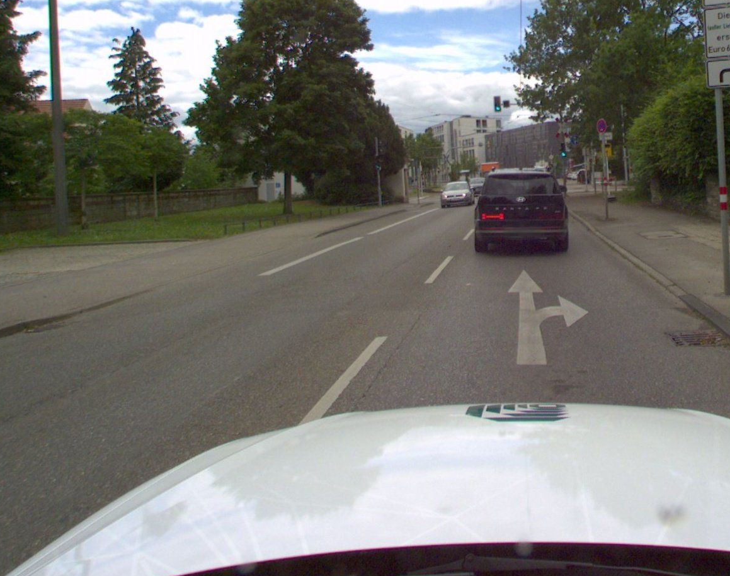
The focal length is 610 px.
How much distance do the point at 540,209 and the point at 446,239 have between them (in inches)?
170

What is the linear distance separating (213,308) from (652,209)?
15.2m

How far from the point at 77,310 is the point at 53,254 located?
10.0 metres

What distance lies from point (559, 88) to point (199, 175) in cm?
2992

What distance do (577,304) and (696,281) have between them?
74.7 inches

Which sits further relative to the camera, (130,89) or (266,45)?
(130,89)

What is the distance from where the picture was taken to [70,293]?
12.0m

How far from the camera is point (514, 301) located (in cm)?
725

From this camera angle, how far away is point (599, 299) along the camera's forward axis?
7206 millimetres

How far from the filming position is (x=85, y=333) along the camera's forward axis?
823 centimetres

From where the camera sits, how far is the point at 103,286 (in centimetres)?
1260

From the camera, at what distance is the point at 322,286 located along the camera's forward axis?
9.48 m

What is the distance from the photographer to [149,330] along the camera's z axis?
7.80 metres

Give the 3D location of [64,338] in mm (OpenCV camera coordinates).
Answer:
(-3194, 467, 7996)

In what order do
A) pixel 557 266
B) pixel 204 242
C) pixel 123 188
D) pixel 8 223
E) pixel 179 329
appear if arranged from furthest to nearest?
1. pixel 123 188
2. pixel 8 223
3. pixel 204 242
4. pixel 557 266
5. pixel 179 329

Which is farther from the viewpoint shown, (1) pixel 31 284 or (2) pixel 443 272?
(1) pixel 31 284

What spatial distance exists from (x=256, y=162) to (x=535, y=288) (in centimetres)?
2372

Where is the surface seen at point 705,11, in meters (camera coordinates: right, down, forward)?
(3.92, -3.11, 6.04)

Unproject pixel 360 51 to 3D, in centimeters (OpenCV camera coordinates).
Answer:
(-20, -1155, 2992)

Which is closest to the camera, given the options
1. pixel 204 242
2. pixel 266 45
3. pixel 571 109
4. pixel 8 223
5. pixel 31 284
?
pixel 31 284

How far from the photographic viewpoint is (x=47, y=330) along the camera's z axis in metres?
9.15

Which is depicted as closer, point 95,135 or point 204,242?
point 204,242

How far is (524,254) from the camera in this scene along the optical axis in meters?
11.7
